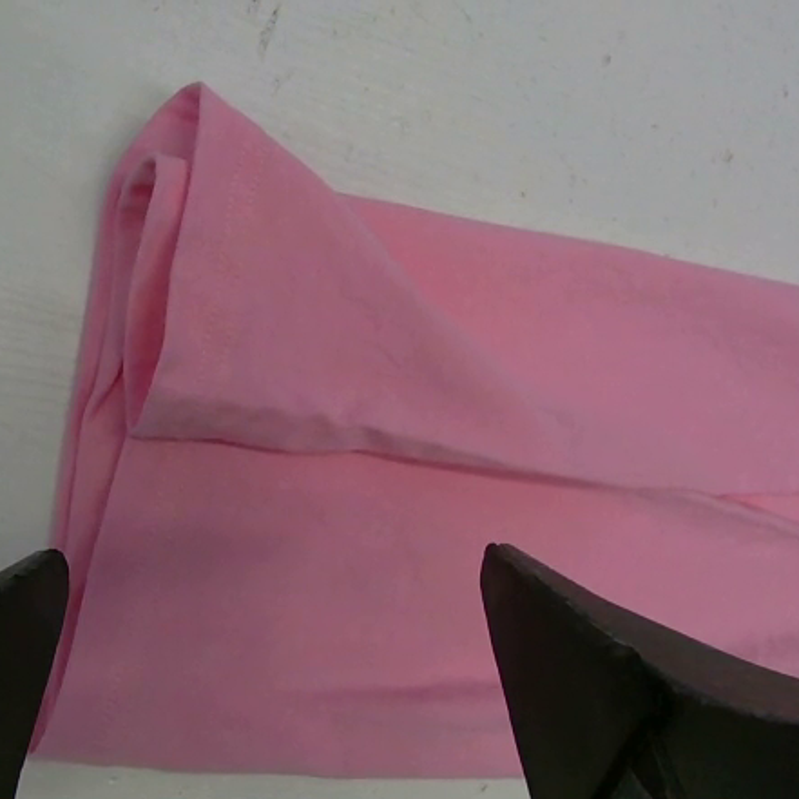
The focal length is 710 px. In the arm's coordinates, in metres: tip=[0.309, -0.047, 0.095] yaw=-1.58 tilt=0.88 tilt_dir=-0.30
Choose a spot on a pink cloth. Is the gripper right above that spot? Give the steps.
Pink cloth: at (336, 394)
Where the gripper would land: (199, 513)
Offset right in the image ~ 0.038 m
Offset up in the image ~ 0.038 m
Image right, in the arm's axes = (cos(yaw), sin(yaw)) = (cos(-1.58), sin(-1.58)) = (-0.009, -1.000)
Image up, in the arm's axes = (-sin(yaw), cos(yaw)) = (1.000, -0.009)
Move = offset right * image right + offset up * image up = 0.038 * (-0.009, -1.000) + 0.038 * (1.000, -0.009) = (0.038, -0.038) m
Goal = tip + move = (0.309, -0.047) + (0.038, -0.038) = (0.347, -0.085) m
Length of the move = sqrt(0.038**2 + (-0.038)**2) = 0.054 m
Lined up (within 0.02 m)? 0.054 >= 0.02, so no
